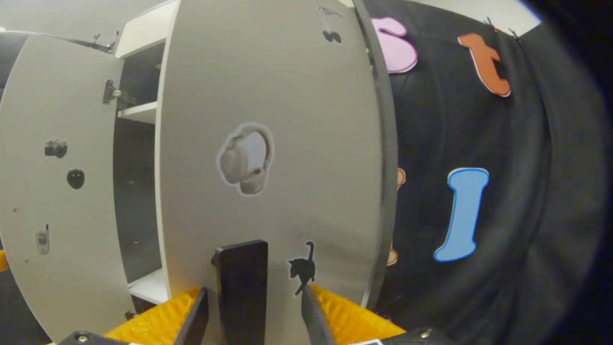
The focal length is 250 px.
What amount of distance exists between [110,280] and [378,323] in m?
0.499

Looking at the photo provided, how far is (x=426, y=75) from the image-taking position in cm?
57.6

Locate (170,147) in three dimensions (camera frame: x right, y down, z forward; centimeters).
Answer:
(-7.2, -1.6, 11.3)

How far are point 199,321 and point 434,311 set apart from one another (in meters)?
0.805

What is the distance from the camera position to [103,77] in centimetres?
31.0

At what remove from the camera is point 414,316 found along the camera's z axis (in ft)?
1.925

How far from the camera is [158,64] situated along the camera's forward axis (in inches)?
17.69

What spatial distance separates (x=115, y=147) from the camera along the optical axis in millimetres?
370

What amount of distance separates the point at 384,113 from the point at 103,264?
1.815ft

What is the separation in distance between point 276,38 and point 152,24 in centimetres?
41.8

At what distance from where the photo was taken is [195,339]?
0.266 feet

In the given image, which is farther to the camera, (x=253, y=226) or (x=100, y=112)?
(x=100, y=112)

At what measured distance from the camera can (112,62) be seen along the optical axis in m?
0.328

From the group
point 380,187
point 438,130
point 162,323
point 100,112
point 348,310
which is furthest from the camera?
point 438,130

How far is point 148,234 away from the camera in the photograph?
47.3 centimetres

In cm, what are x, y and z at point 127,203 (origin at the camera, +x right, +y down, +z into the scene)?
(-38.5, 7.3, 40.9)

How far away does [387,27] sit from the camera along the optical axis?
59.1 cm

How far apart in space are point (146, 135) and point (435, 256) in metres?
0.854

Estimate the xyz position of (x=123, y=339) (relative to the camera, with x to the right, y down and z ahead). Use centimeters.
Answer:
(-7.1, 8.0, 5.3)

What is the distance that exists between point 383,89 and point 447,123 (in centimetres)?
41.4

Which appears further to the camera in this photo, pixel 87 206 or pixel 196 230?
pixel 87 206

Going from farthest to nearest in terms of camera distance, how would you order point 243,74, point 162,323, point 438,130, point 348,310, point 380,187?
point 438,130 → point 380,187 → point 243,74 → point 348,310 → point 162,323
